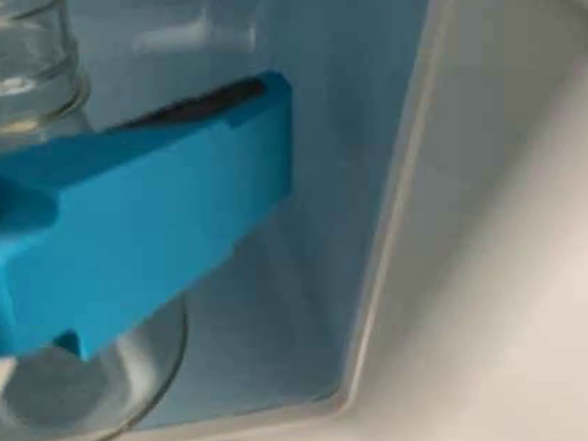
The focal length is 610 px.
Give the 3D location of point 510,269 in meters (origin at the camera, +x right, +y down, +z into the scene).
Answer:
(0.040, 0.009, 0.118)

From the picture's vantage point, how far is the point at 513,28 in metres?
0.105

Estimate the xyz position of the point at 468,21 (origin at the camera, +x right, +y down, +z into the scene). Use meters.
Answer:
(0.032, -0.036, 0.114)

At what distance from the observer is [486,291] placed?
125 millimetres

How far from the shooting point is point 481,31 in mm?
112

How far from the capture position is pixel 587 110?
96 millimetres

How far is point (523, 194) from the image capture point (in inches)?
4.36

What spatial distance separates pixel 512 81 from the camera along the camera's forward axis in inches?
4.23

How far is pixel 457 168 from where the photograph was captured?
4.93 inches

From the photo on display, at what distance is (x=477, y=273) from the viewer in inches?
4.98

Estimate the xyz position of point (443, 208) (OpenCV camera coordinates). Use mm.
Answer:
(31, -3, 132)

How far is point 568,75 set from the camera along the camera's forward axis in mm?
97
